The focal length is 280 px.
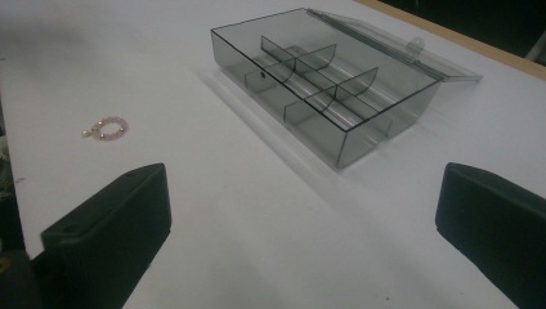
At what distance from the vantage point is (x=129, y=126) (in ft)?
0.781

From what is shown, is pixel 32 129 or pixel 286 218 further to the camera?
pixel 32 129

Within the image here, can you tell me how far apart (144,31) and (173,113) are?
0.185m

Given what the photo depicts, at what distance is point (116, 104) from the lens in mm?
257

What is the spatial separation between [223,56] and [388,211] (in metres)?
0.207

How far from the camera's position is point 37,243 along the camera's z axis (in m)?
0.163

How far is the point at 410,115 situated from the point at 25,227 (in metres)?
0.287

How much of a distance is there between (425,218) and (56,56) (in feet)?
1.306

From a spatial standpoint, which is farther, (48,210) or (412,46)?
(412,46)

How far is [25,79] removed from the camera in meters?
0.277

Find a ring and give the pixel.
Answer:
[106, 128]

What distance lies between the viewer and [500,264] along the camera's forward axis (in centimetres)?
7.0

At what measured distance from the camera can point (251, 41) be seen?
311 millimetres

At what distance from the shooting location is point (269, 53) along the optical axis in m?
0.321

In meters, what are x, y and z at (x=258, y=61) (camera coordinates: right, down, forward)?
(-0.016, -0.106, 0.319)

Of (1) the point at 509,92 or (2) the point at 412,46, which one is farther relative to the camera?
(2) the point at 412,46

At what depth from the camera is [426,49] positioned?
37.2 centimetres

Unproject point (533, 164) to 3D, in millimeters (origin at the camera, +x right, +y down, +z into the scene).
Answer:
(221, 8, 236)
